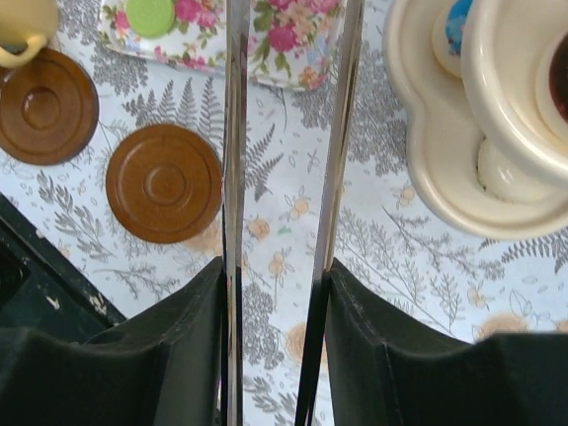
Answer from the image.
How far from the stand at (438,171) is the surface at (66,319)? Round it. approx. 38 cm
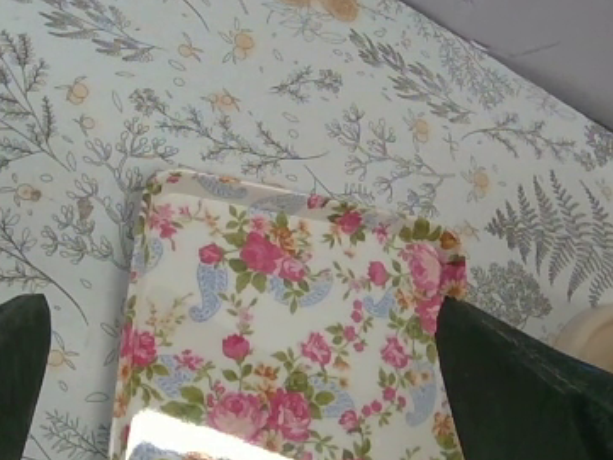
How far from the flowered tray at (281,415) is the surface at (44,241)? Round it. approx. 16 cm
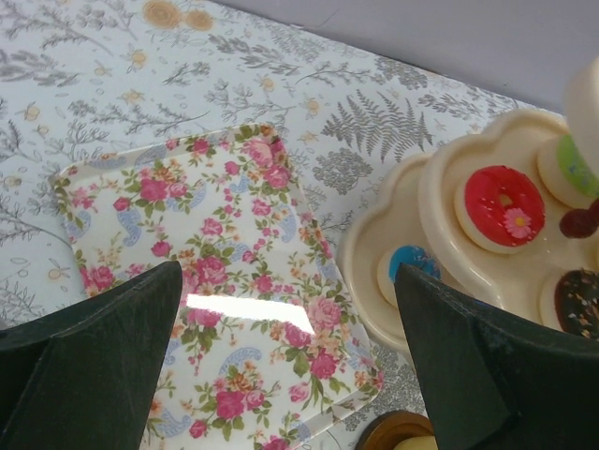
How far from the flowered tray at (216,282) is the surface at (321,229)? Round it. approx. 12 cm
